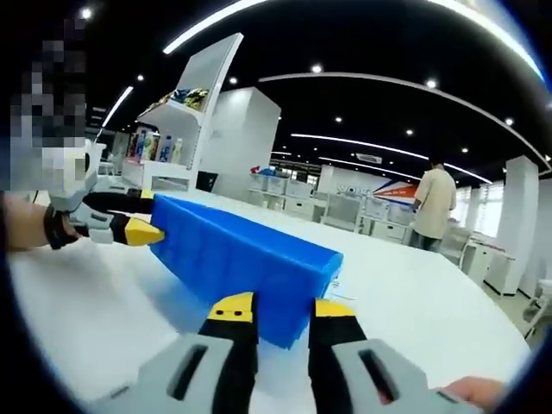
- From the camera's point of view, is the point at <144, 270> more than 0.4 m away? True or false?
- False.
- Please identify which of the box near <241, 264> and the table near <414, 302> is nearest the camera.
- The box, I think.
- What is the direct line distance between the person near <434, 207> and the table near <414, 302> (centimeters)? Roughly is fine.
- Roughly 179 cm.
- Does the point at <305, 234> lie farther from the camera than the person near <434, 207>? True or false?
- False.
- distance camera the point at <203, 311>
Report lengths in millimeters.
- Around 173 mm.
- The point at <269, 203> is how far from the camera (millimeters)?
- About 2662 mm from the camera.
